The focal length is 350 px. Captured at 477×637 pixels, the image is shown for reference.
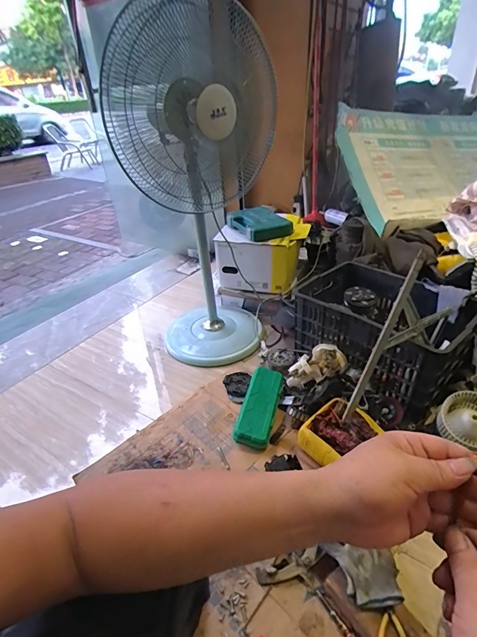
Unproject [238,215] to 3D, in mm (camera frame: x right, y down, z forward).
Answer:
(1, -422, 1451)

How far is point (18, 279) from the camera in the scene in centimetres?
208.5

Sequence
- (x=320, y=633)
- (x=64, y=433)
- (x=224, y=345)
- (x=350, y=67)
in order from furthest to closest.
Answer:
(x=350, y=67) → (x=224, y=345) → (x=64, y=433) → (x=320, y=633)

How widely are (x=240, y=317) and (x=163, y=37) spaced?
936mm

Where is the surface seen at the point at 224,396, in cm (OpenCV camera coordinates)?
(-4.7, 25.0, 114.0)

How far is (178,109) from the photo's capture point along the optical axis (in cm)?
89.2

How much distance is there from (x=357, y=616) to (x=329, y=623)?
0.058 metres

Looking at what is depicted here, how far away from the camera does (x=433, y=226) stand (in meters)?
1.489

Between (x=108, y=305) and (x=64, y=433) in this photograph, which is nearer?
(x=64, y=433)

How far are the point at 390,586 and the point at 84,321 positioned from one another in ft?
4.488

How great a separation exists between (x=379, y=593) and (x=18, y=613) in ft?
2.016

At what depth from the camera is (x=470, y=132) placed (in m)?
1.959

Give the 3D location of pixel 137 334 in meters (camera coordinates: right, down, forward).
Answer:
(-0.412, 0.064, 1.451)

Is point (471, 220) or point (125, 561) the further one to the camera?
point (471, 220)

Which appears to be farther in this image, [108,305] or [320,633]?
[108,305]

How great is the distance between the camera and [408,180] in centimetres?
171.7

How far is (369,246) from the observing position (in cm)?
135.5

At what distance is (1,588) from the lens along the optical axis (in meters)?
0.258

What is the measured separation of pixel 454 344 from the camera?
0.909 meters

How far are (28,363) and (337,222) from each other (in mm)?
1469

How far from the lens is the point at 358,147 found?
1.614 m

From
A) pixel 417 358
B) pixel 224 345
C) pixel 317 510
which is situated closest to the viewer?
pixel 317 510

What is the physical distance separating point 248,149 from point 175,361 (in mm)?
771
